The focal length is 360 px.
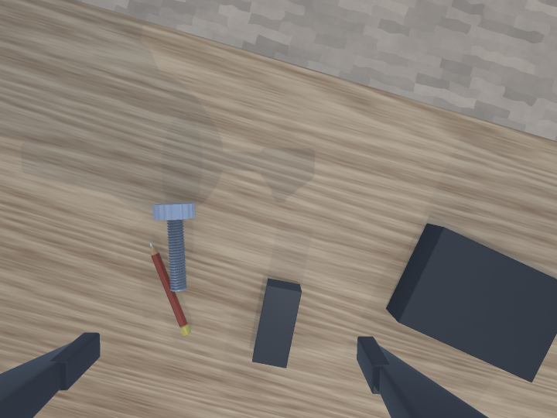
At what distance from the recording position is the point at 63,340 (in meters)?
0.371

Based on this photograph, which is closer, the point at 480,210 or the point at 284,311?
the point at 284,311

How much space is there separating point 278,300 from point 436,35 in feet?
3.061

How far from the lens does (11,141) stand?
0.359 meters

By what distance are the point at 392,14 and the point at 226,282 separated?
0.912 meters

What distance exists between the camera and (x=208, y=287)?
0.368 meters

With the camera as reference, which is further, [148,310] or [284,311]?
[148,310]

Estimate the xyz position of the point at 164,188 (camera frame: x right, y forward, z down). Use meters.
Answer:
(-0.114, 0.363, -0.020)

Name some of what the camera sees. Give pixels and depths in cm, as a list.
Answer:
- box [477,301]: 33.0 cm
- pencil [169,292]: 36.0 cm
- block [277,323]: 34.2 cm
- bolt [175,238]: 33.9 cm

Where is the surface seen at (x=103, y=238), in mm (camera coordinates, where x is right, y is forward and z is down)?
(-176, 365, 29)

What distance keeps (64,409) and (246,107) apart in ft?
1.183

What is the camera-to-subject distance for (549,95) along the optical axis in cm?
97.8

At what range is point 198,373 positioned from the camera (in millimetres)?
373

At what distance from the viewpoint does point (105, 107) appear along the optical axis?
0.358 m

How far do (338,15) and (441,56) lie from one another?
297 mm

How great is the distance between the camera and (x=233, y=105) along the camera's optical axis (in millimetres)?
358

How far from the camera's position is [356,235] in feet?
1.201
